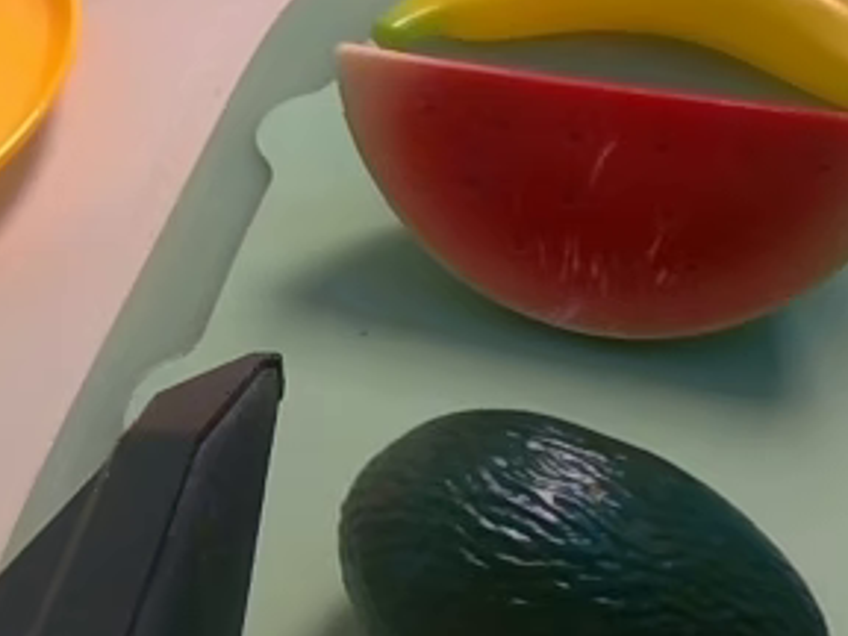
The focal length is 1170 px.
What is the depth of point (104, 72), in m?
0.329
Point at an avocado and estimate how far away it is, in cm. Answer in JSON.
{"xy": [549, 581], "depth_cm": 16.8}
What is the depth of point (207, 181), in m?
0.302
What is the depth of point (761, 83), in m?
0.346
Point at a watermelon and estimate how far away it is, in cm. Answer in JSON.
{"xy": [608, 207], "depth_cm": 22.6}
